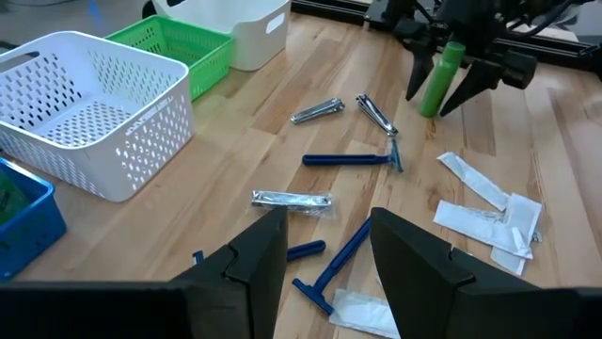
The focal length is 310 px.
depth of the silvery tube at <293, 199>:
31 centimetres
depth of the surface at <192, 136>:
37 centimetres
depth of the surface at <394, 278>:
9 centimetres
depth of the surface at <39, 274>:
25 centimetres
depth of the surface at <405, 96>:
44 centimetres
